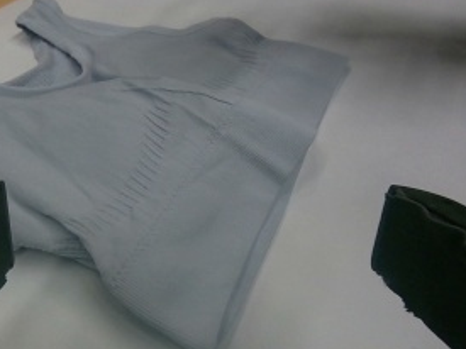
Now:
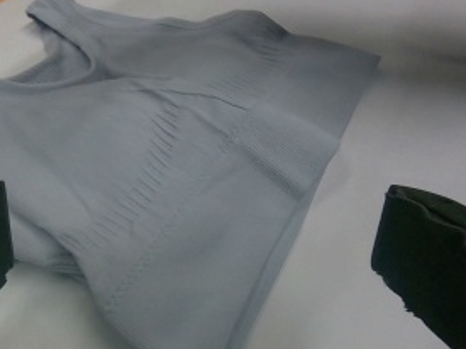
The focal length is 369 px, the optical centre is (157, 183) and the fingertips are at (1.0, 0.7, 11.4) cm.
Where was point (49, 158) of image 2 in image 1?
[51, 153]
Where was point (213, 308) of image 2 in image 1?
[210, 282]
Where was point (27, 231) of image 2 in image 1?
[34, 219]
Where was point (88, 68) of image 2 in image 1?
[80, 72]
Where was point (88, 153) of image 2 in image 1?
[87, 147]
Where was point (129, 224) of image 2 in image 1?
[129, 209]
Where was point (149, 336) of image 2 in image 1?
[154, 306]
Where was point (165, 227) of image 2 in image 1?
[162, 211]
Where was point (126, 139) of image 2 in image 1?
[122, 134]
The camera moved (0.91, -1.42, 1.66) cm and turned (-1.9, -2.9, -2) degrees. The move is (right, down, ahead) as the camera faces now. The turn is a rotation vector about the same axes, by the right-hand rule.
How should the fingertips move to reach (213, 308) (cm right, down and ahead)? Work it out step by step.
Match in image 1: (210, 282)
Lens distortion: small
With the camera's turn undone = (210, 282) rotated by (1.9, 2.9, 2) degrees = (225, 272)
Parallax in y = 272 - 308 = -36 px
Pixels from centre = 272 - 183 = 89 px
Depth = (focal length * move down - pixels from centre * move ahead) / parallax = (369 * (-1.42) - 89 * 1.66) / (-36) = (-523.98 - 147.74) / (-36) = -671.72 / (-36) = 18.7 cm
Right of the camera = (x - centre x) * depth / focal length = (213 - 157) * 18.7 / 369 = 2.8 cm
Down from the camera = (y - centre y) * depth / focal length = (308 - 183) * 18.7 / 369 = 6.3 cm
From the fingertips = (right, down, depth) - fingertips = (2.8, 6.3, 18.7) - (1.0, 0.7, 11.4) = (1.8, 5.6, 7.3) cm
Is that point where the fingertips would close? no
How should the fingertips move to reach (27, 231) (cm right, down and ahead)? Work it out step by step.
Match in image 1: (34, 219)
Lens distortion: small
With the camera's turn undone = (34, 219) rotated by (1.9, 2.9, 2) degrees = (54, 202)
Parallax in y = 202 - 231 = -29 px
Pixels from centre = 202 - 183 = 19 px
Depth = (focal length * move down - pixels from centre * move ahead) / parallax = (369 * (-1.42) - 19 * 1.66) / (-29) = (-523.98 - 31.54) / (-29) = -555.52 / (-29) = 19.2 cm
Right of the camera = (x - centre x) * depth / focal length = (27 - 157) * 19.2 / 369 = -6.8 cm
Down from the camera = (y - centre y) * depth / focal length = (231 - 183) * 19.2 / 369 = 2.5 cm
From the fingertips = (right, down, depth) - fingertips = (-6.8, 2.5, 19.2) - (1.0, 0.7, 11.4) = (-7.8, 1.8, 7.8) cm
Is that point where the fingertips would close? no
